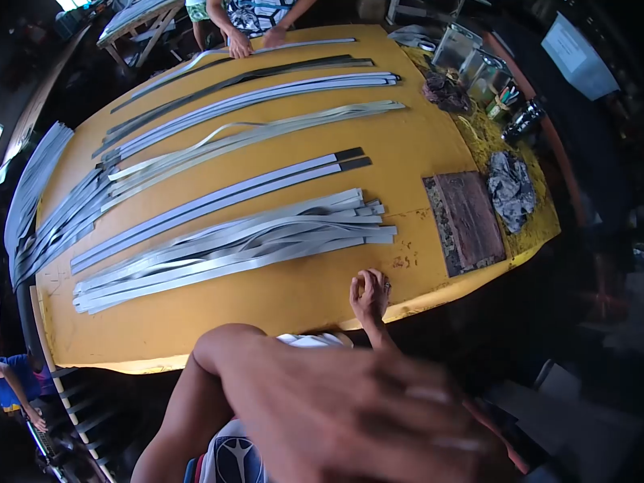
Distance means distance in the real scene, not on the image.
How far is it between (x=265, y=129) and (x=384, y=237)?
46.2 centimetres

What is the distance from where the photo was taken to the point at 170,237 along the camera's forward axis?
0.613 metres

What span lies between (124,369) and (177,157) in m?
0.763

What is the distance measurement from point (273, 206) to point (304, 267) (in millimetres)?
186

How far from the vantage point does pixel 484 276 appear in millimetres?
642

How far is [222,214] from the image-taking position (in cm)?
63.7

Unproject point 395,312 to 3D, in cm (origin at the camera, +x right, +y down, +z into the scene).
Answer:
(20.5, 19.5, 64.7)

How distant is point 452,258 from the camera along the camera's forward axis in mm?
631

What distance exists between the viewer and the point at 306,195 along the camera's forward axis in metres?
0.670

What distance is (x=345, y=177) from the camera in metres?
0.679

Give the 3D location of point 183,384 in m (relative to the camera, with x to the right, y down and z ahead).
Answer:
(-0.165, 0.171, 0.226)

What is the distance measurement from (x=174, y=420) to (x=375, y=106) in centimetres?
89.3

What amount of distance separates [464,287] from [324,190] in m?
0.496

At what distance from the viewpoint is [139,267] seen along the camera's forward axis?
587 mm

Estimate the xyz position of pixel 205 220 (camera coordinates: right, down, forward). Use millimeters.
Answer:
(-318, -60, 625)

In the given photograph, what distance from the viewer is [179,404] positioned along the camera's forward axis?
200 millimetres

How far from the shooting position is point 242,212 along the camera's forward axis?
0.642m

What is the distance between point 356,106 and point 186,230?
2.080 ft
